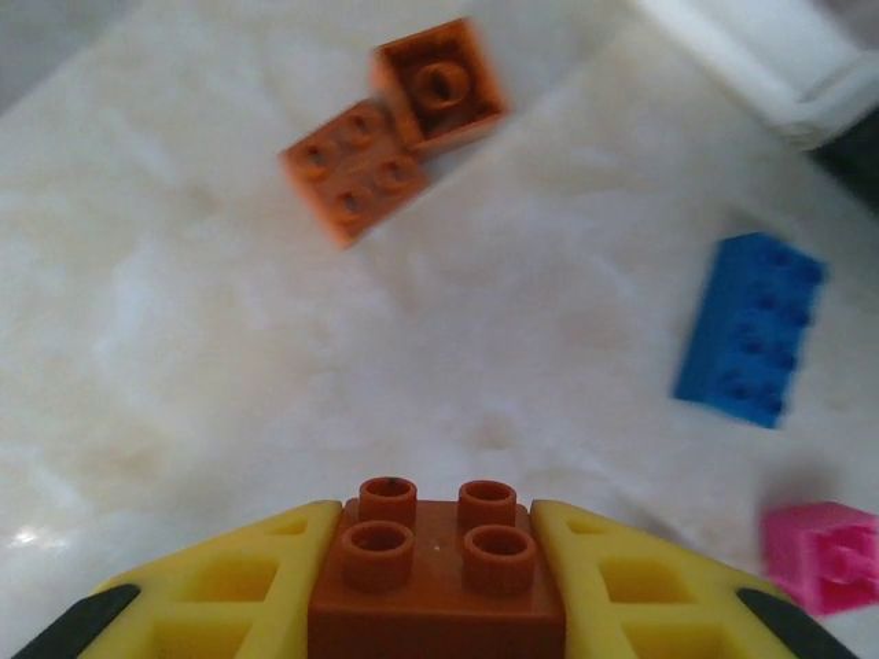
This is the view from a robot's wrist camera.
Which of the two gets the larger horizontal pixel coordinate, the orange-brown lego at <437, 586> or the long blue brick at <764, 284>?
the long blue brick
For a loop over y counting down from height-1 in top-left-origin pixel coordinates, which is reached first, the orange-brown lego at <437, 586> or the long blue brick at <764, 284>?
the orange-brown lego
To find the long blue brick at <764, 284> in a copy of this photo flipped top-to-bottom, should you look on the right or left?
right
If you index the photo as a matrix with rows counted from the top, does the orange-brown lego at <437, 586> sit in a later row than the long blue brick at <764, 284>?
yes
